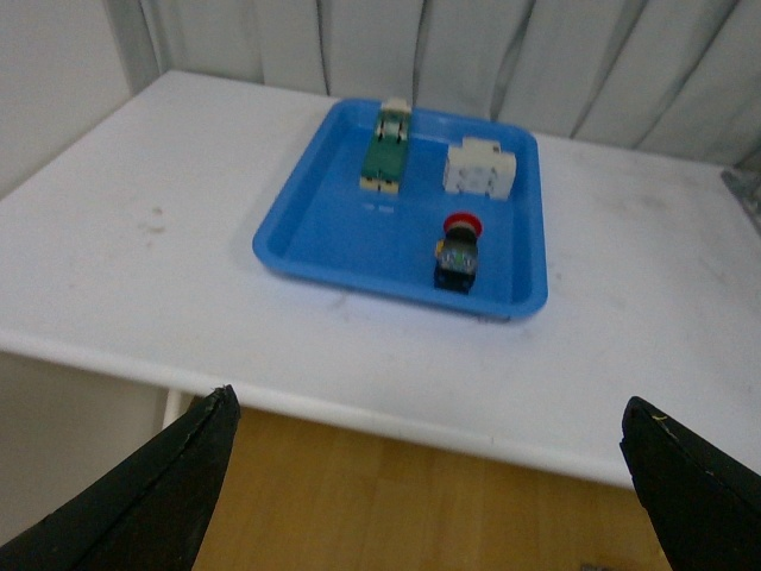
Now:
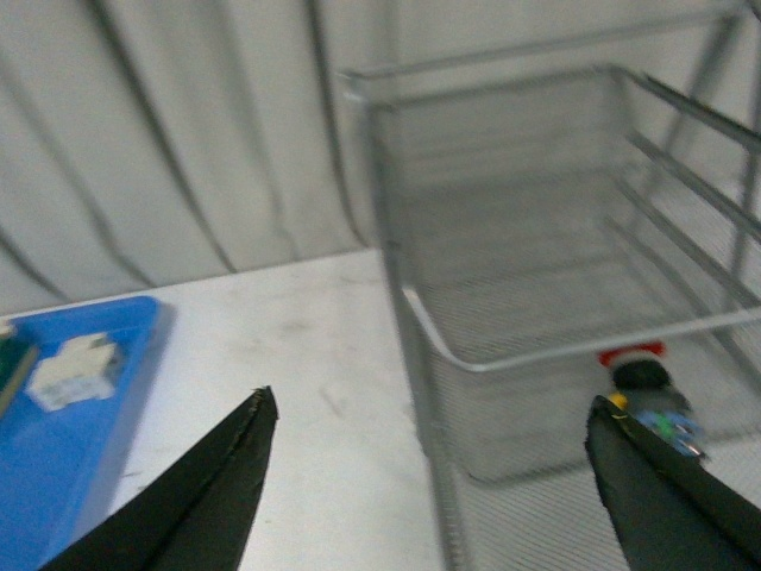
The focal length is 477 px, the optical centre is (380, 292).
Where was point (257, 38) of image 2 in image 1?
out of view
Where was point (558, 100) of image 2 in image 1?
out of view
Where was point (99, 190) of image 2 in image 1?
out of view
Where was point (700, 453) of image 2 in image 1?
out of view
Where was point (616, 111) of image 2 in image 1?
out of view
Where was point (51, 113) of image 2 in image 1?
out of view
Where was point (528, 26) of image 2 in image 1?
out of view
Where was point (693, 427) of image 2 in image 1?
out of view
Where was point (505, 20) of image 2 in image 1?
out of view
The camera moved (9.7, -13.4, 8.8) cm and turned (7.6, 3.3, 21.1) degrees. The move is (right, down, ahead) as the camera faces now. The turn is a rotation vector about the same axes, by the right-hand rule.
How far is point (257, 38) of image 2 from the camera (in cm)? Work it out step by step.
In image 1: out of view, so can't triangulate
Depth by eye ~ 40.9 cm
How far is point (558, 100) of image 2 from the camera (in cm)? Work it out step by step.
In image 1: out of view, so can't triangulate
Depth by eye ~ 47.2 cm
